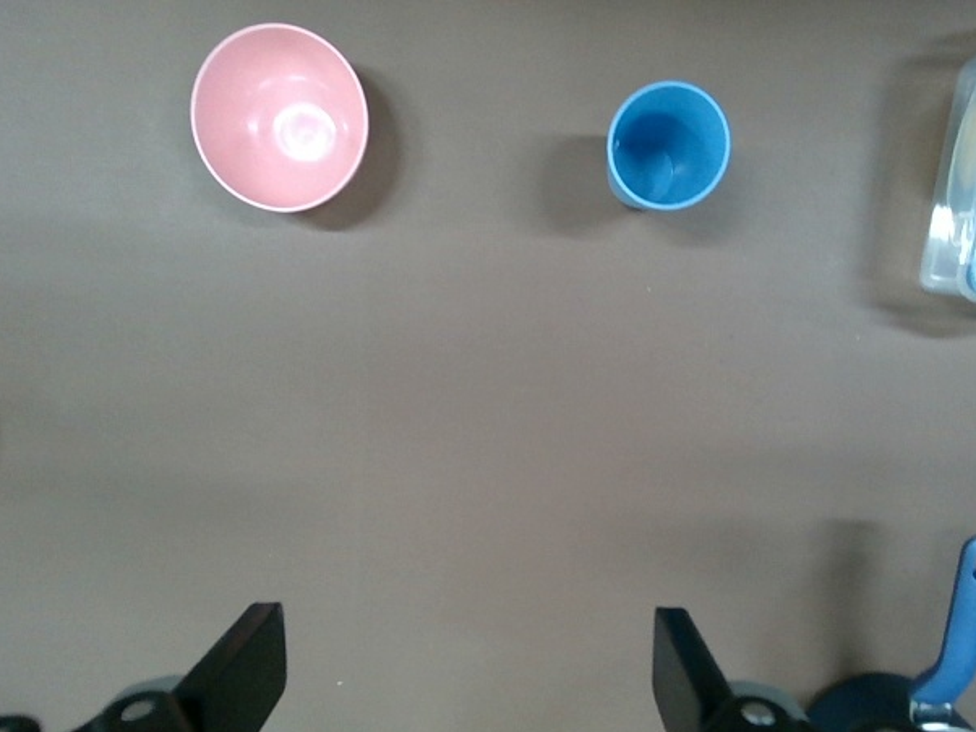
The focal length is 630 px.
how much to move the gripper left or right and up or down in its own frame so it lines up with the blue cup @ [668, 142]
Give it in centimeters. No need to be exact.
right: 14, up: 22
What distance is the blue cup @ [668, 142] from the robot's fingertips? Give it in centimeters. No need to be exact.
45
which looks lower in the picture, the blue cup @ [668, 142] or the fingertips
the fingertips
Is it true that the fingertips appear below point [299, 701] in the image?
no
